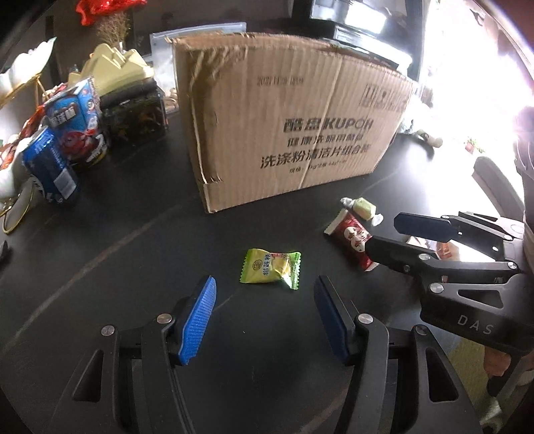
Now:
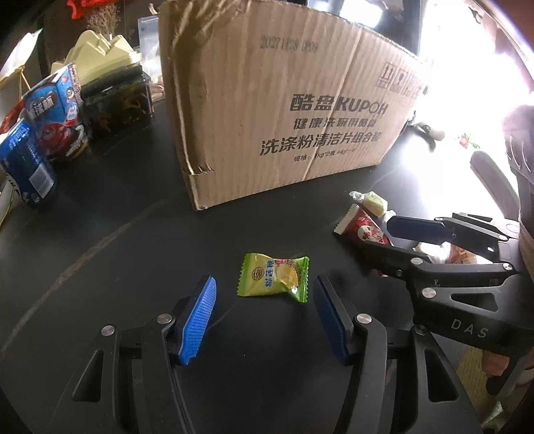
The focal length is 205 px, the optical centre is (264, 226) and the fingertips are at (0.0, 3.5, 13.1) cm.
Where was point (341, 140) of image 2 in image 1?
[331, 153]
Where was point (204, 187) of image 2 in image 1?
[215, 194]
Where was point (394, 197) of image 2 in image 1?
[385, 202]
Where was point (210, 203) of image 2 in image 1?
[220, 207]
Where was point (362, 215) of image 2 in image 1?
[349, 218]
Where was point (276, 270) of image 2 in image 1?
[272, 262]
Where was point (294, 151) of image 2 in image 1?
[289, 164]
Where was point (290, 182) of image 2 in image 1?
[288, 190]
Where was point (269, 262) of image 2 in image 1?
[266, 256]
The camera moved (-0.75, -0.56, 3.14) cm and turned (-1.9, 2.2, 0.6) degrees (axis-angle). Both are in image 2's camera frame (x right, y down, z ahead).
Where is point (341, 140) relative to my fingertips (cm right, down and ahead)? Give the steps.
Match in image 1: (331, 153)
Lens distortion: too large to triangulate
Depth ≈ 15.6 cm
Right of the camera ≈ 6.6 cm
Down from the camera ≈ -7.4 cm
Offset = (right, down, depth) − fingertips = (6.6, -7.4, 15.6) − (0.0, 3.5, 13.1) = (6.6, -10.9, 2.5) cm
Would the fingertips close on that exact spot? no
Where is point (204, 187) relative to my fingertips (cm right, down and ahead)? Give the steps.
Match in image 1: (215, 194)
Lens distortion: small
Without the rotation = (215, 194) rotated by (1.9, -2.2, -0.6) degrees = (206, 187)
Parallax in x = 206 − 204 = 2 px, too small to triangulate
Depth ≈ 13.9 cm
Right of the camera ≈ -4.2 cm
Down from the camera ≈ -2.8 cm
Offset = (right, down, depth) − fingertips = (-4.2, -2.8, 13.9) − (0.0, 3.5, 13.1) = (-4.2, -6.3, 0.8) cm
Would the fingertips close on that exact spot? no
